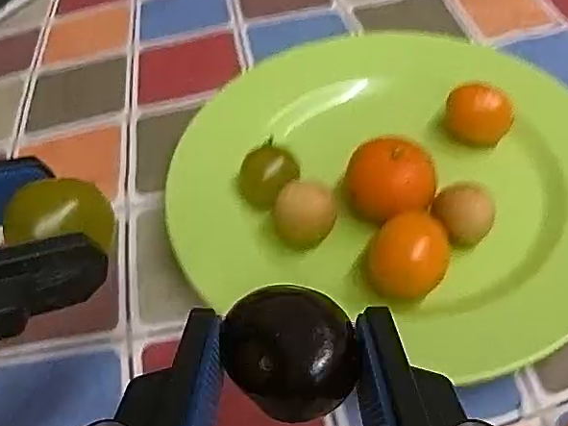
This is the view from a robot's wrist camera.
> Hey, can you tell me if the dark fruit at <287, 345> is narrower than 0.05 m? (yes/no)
yes
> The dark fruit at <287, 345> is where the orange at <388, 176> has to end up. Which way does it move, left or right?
left
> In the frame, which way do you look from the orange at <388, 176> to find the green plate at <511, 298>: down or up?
down
